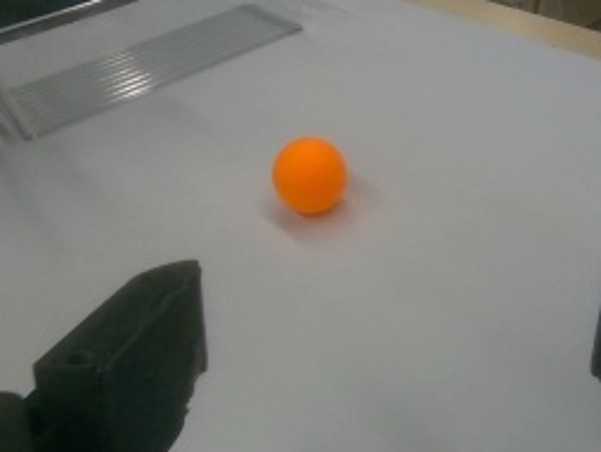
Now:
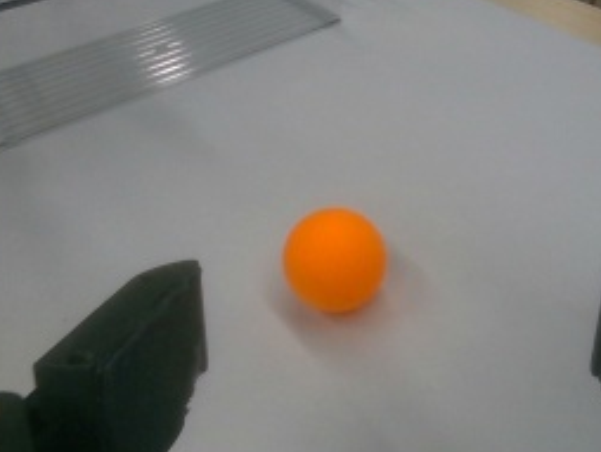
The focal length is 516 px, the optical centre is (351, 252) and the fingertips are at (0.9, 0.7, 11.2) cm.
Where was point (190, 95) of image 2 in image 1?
[188, 89]
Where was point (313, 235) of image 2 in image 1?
[294, 154]
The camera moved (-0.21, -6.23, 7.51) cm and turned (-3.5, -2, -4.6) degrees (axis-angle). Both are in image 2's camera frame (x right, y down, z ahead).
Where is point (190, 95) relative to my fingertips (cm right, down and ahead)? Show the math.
In image 1: (188, 89)
Lens distortion: small
Corrected for the turn = (188, 89) rotated by (3.5, 2, 4.6) degrees = (219, 43)
Parallax in y = 43 - 95 = -52 px
Pixels from centre = 43 - 252 = -209 px
Depth = (focal length × move down - pixels from centre × move ahead) / parallax = (516 × (-6.23) - (-209) × 7.51) / (-52) = (-3214.68 - (-1569.59)) / (-52) = -1645.09 / (-52) = 31.6 cm
Right of the camera = (x - centre x) × depth / focal length = (190 - 351) × 31.6 / 516 = -9.9 cm
Down from the camera = (y - centre y) × depth / focal length = (95 - 252) × 31.6 / 516 = -9.6 cm
From the fingertips = (right, down, depth) - fingertips = (-9.9, -9.6, 31.6) - (0.9, 0.7, 11.2) = (-10.8, -10.3, 20.4) cm
Is that point where the fingertips would close? no
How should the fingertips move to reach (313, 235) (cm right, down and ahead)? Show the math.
In image 1: (294, 154)
Lens distortion: small
Corrected for the turn = (294, 154) rotated by (3.5, 2, 4.6) degrees = (321, 118)
Parallax in y = 118 - 235 = -117 px
Pixels from centre = 118 - 252 = -134 px
Depth = (focal length × move down - pixels from centre × move ahead) / parallax = (516 × (-6.23) - (-134) × 7.51) / (-117) = (-3214.68 - (-1006.34)) / (-117) = -2208.34 / (-117) = 18.9 cm
Right of the camera = (x - centre x) × depth / focal length = (313 - 351) × 18.9 / 516 = -1.4 cm
Down from the camera = (y - centre y) × depth / focal length = (235 - 252) × 18.9 / 516 = -0.6 cm
From the fingertips = (right, down, depth) - fingertips = (-1.4, -0.6, 18.9) - (0.9, 0.7, 11.2) = (-2.3, -1.3, 7.7) cm
Is that point where the fingertips would close? no
